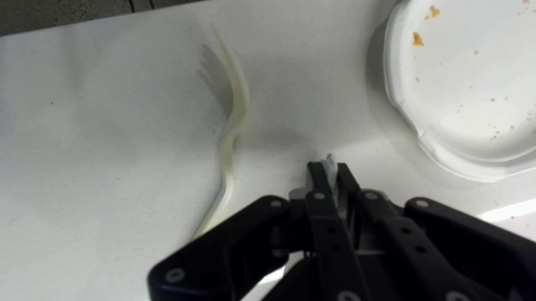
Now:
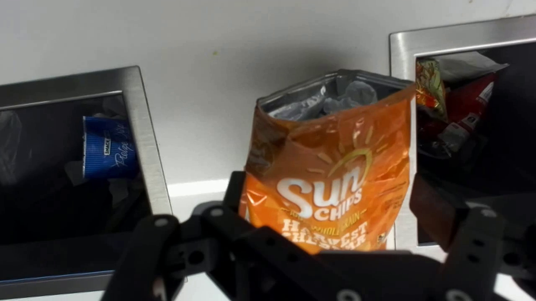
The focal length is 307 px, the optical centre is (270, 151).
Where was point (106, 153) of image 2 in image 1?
out of view
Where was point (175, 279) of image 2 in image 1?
on the gripper
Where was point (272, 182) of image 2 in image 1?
out of view
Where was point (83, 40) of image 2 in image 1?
out of view
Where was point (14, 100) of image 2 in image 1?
out of view
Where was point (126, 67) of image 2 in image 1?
out of view
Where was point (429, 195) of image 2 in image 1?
on the gripper
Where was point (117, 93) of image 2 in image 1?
out of view
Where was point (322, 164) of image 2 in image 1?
out of view
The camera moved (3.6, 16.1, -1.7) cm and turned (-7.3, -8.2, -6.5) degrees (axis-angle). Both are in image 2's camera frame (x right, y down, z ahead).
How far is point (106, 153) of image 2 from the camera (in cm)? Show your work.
Match in image 1: out of view, so can't triangulate
Estimated depth ~ 46.8 cm
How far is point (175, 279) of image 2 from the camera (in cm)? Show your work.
Match in image 1: it moves with the camera, so can't triangulate
Estimated depth ~ 11.0 cm
